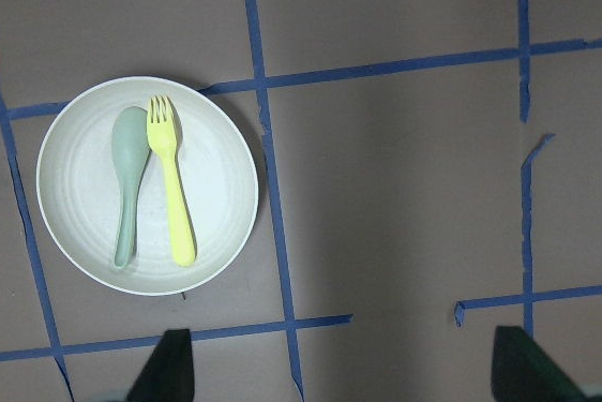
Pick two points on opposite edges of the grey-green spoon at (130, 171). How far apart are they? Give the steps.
True span ≈ 14.5 cm
Edges: (130, 107), (130, 259)
Apparent span = 259 - 107 = 152 px
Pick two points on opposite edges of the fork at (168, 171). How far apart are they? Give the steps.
True span ≈ 15.8 cm
Edges: (156, 95), (183, 265)
Apparent span = sqrt((183 - 156)^2 + (265 - 95)^2) = 172 px
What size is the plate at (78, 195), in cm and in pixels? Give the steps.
True span ≈ 19.8 cm
Edges: (36, 185), (257, 185)
Apparent span = 257 - 36 = 221 px
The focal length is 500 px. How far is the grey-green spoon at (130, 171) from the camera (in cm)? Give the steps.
Distance from the camera = focal length * true span / apparent span = 500 * 14.5 / 152 = 47.7 cm
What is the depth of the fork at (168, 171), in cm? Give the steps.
Distance from the camera = focal length * true span / apparent span = 500 * 15.8 / 172 = 45.9 cm
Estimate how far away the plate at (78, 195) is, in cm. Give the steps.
Distance from the camera = focal length * true span / apparent span = 500 * 19.8 / 221 = 44.8 cm
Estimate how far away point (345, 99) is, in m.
0.457
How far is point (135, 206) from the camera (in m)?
0.476
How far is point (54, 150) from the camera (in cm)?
44.8
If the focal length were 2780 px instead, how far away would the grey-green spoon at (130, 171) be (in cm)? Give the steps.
Distance from the camera = focal length * true span / apparent span = 2780 * 14.5 / 152 = 265.2 cm
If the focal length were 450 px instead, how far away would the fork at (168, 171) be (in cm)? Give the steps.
Distance from the camera = focal length * true span / apparent span = 450 * 15.8 / 172 = 41.3 cm
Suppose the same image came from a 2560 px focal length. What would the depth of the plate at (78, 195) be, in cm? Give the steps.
Distance from the camera = focal length * true span / apparent span = 2560 * 19.8 / 221 = 229.4 cm
